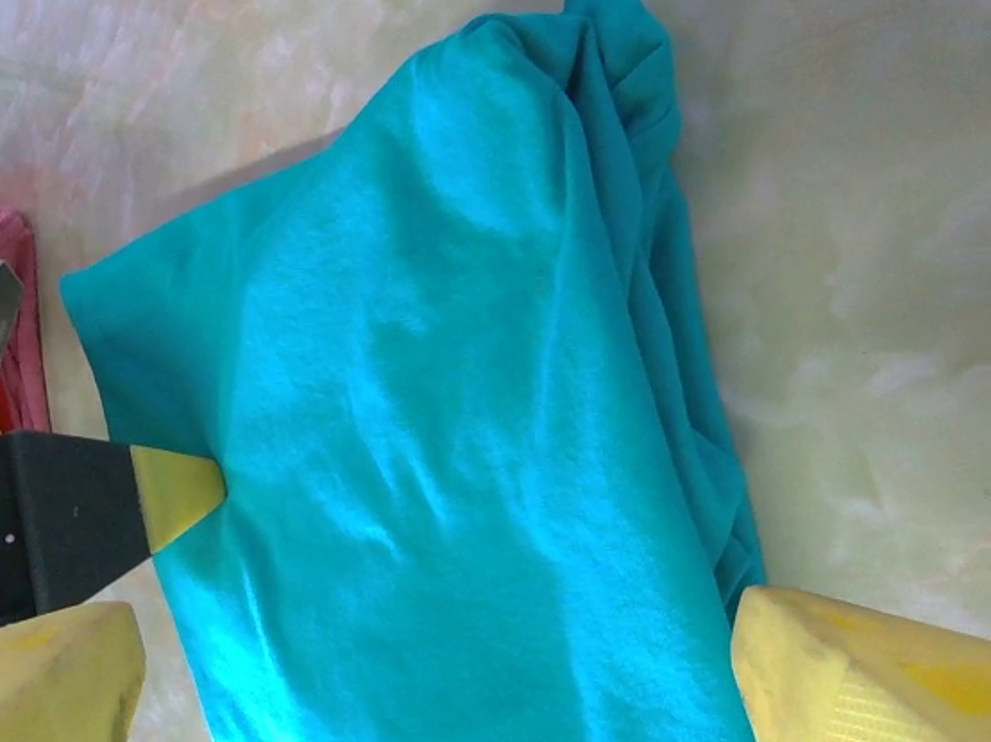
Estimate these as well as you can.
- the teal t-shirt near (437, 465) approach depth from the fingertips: 8.2 cm
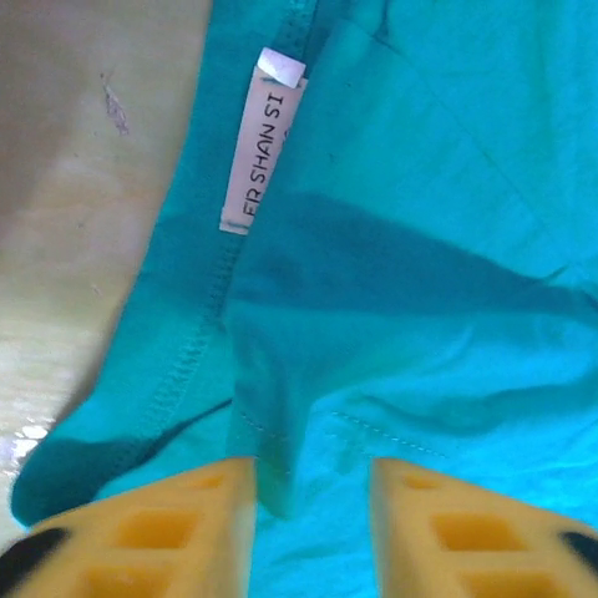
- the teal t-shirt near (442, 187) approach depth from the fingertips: 7.5 cm
